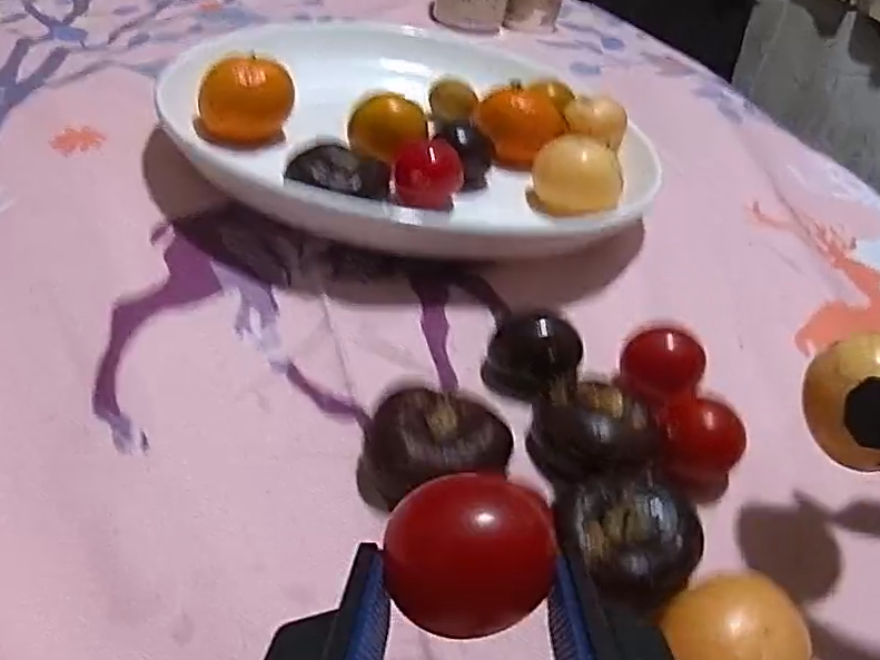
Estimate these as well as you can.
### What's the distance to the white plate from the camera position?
Approx. 389 millimeters.

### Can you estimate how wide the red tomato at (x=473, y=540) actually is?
Approx. 29 millimeters.

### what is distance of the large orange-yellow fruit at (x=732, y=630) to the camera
Approx. 150 millimeters.

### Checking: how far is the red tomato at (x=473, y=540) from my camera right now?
Approx. 109 millimeters.

